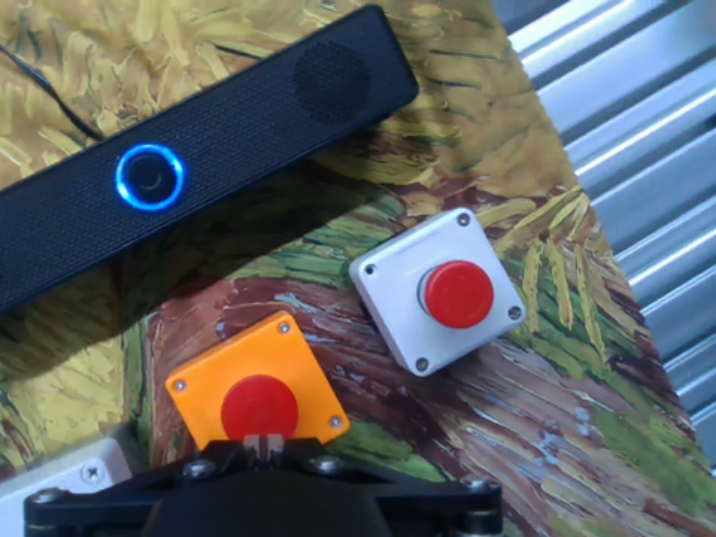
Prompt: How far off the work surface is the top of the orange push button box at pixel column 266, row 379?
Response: 3in

